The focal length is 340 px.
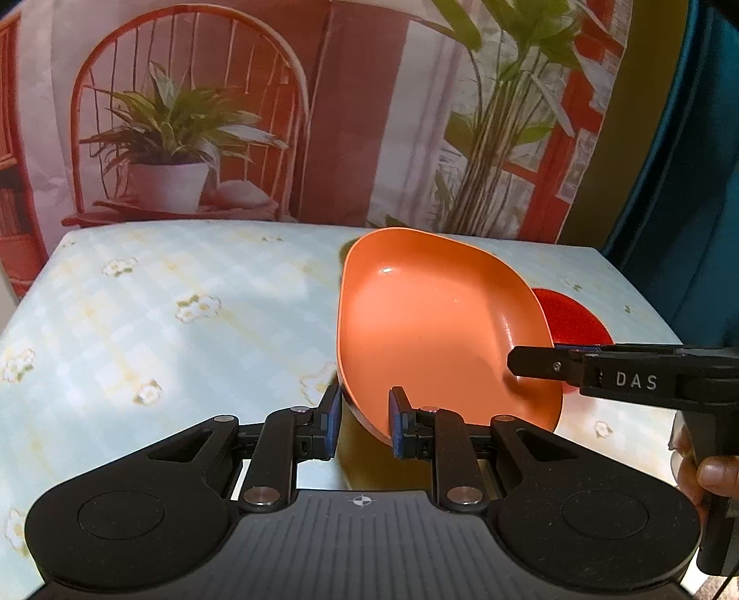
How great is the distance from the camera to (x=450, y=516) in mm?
54

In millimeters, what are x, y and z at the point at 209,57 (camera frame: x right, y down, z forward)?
(-210, -350, 345)

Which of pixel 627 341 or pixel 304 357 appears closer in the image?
pixel 304 357

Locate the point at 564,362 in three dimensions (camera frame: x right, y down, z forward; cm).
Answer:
(10.8, 2.7, 16.1)

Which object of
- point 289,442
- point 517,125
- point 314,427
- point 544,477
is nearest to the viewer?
point 544,477

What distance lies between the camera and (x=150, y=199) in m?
0.47

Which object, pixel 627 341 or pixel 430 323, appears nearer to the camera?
pixel 430 323

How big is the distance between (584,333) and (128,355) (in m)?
0.44

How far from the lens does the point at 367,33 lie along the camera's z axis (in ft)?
1.17

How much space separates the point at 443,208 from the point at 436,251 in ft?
1.19

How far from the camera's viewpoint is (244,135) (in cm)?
43.7

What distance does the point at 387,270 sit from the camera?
0.23 meters

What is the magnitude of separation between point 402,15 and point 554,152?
346 mm

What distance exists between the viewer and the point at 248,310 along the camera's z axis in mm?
319

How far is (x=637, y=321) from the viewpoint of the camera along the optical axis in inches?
16.80

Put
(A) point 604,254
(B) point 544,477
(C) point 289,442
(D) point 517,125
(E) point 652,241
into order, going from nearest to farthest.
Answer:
(B) point 544,477
(C) point 289,442
(D) point 517,125
(E) point 652,241
(A) point 604,254

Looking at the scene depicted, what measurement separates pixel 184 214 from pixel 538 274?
56.2 centimetres

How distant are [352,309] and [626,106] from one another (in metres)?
0.70

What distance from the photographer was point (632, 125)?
47.7 cm

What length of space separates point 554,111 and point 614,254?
45.0 cm

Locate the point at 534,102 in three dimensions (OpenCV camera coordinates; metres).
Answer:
(0.276, -0.337, 0.430)

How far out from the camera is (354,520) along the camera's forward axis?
5.4 cm
